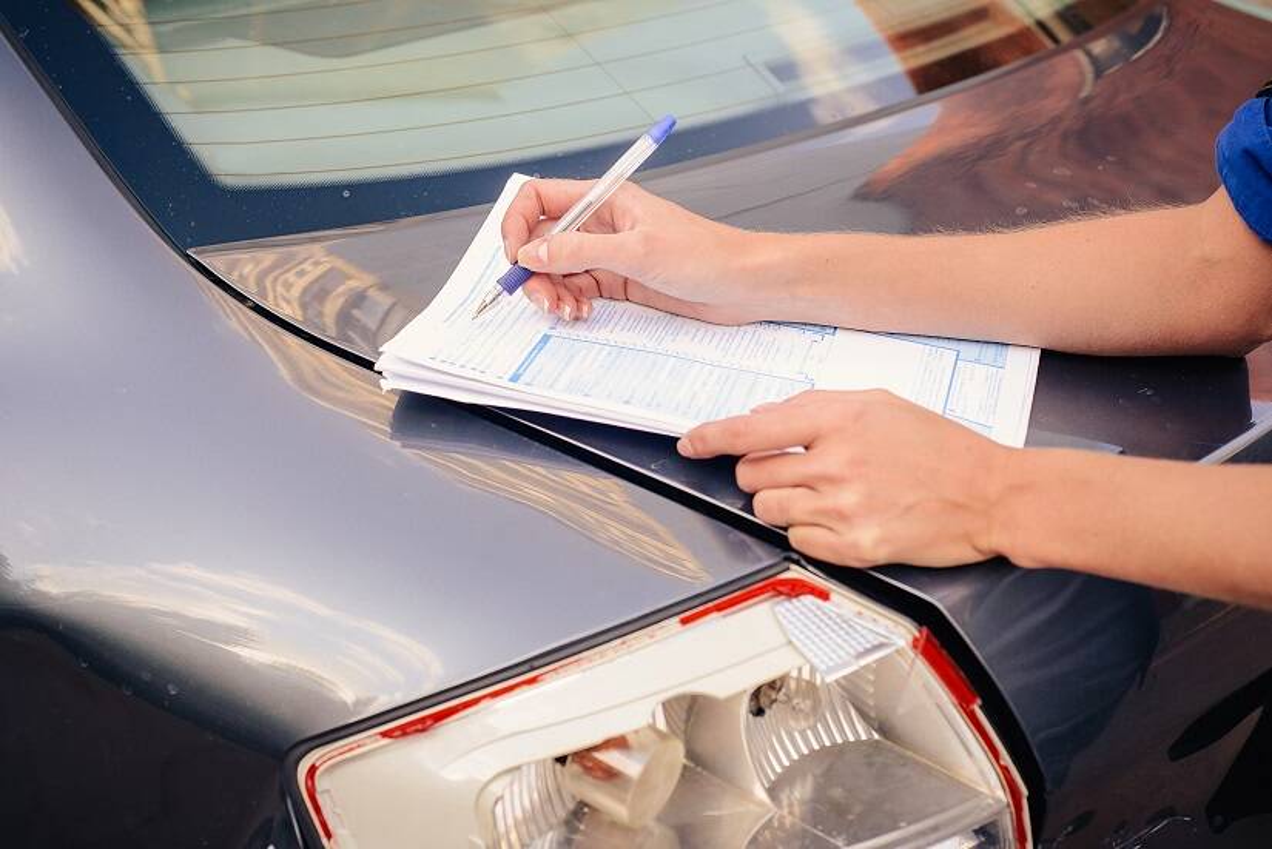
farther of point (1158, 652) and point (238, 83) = point (238, 83)
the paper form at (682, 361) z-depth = 40.1 inches
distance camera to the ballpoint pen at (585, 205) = 41.9 inches
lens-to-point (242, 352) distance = 37.9 inches
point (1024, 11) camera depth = 51.4 inches
